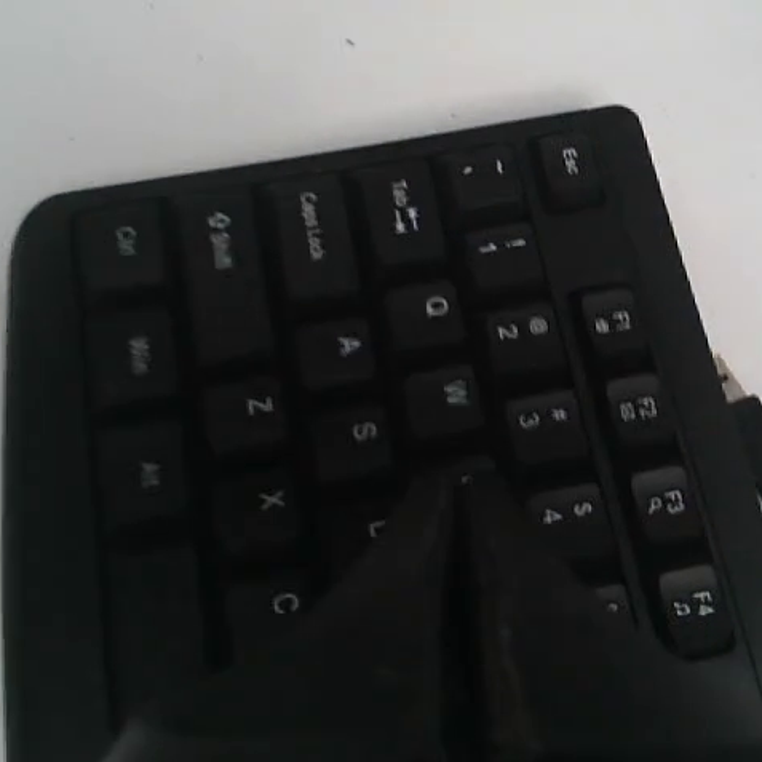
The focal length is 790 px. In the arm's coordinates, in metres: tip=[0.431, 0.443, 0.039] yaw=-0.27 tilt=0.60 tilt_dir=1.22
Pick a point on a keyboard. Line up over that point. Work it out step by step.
Keyboard: at (248, 347)
Spot straight below the gripper: (443, 568)
Gap right in the image ~ -0.039 m
Gap up in the image ~ 0.041 m
Image right, in the arm's axes = (cos(yaw), sin(yaw)) = (cos(-0.27), sin(-0.27)) = (0.964, -0.267)
Image up, in the arm's axes = (-sin(yaw), cos(yaw)) = (0.267, 0.964)
Move = gap right * image right + gap up * image up = -0.039 * (0.964, -0.267) + 0.041 * (0.267, 0.964) = (-0.027, 0.050) m
Target = tip + move = (0.431, 0.443) + (-0.027, 0.050) = (0.404, 0.493) m
Distance to move = sqrt((-0.027)**2 + 0.050**2) = 0.057 m
Lined up to begin with (within 0.02 m)? 0.057 >= 0.02, so no
